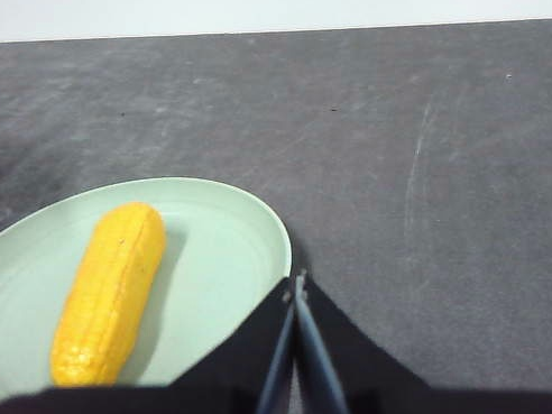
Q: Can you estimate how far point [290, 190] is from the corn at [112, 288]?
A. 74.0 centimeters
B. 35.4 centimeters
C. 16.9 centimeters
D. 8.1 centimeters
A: C
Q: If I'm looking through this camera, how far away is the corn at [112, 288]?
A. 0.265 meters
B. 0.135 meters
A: A
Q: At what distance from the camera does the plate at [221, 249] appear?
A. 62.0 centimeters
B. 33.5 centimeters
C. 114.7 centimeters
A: B
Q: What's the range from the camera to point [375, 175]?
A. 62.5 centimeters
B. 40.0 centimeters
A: B
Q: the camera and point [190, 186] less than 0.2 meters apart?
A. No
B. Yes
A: A
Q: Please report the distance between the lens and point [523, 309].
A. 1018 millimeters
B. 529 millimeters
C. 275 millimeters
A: C
